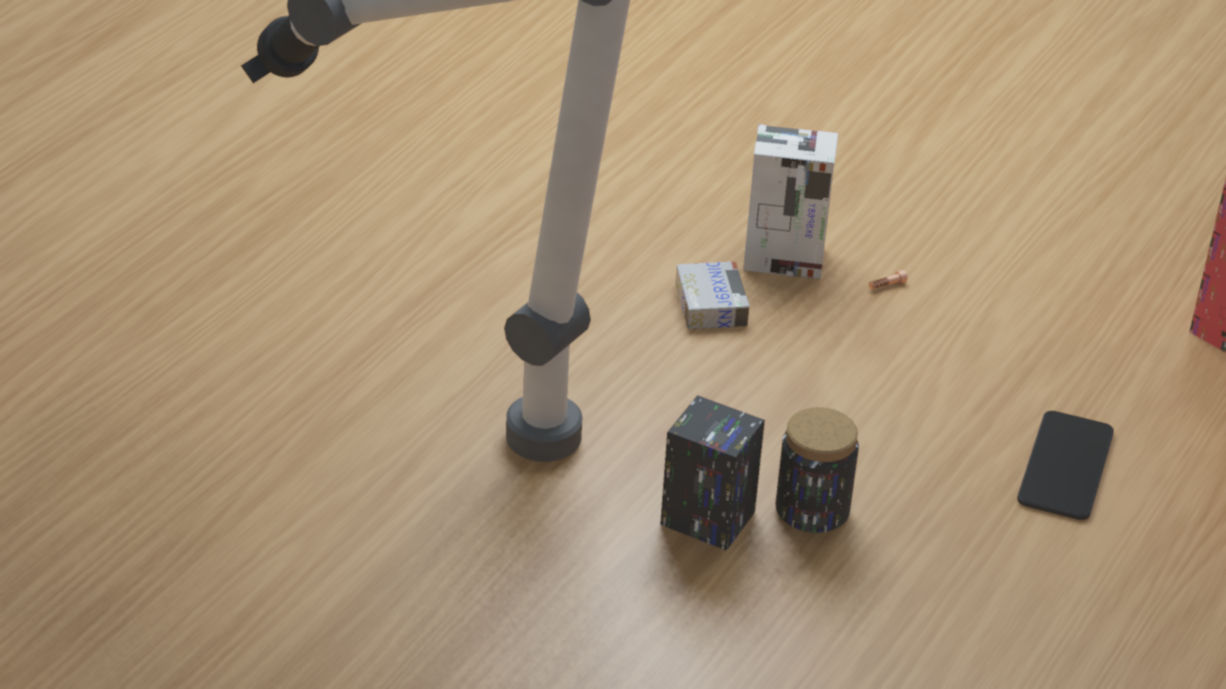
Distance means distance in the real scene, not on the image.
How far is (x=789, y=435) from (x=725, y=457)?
83mm

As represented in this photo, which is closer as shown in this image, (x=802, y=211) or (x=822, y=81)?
(x=802, y=211)

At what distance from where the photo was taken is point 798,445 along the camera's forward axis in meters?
2.488

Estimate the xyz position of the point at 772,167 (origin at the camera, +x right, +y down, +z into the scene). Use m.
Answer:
(0.179, -0.198, 2.802)

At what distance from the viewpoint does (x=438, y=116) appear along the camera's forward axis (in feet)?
10.238

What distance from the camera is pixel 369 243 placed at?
9.531ft

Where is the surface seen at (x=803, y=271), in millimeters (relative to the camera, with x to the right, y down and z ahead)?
(219, -84, 2884)

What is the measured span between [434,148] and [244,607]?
0.815 metres

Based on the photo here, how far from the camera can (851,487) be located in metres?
2.529

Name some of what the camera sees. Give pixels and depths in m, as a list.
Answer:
- jar [817,470]: 2.490 m
- phone [1066,465]: 2.637 m

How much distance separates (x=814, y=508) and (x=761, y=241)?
17.61 inches

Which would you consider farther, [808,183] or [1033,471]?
[808,183]

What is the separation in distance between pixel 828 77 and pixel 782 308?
502 millimetres

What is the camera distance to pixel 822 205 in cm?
282.4

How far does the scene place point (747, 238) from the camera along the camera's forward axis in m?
2.866

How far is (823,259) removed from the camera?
2919 millimetres

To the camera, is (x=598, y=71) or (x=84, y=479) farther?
(x=84, y=479)

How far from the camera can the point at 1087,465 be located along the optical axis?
2.638 m
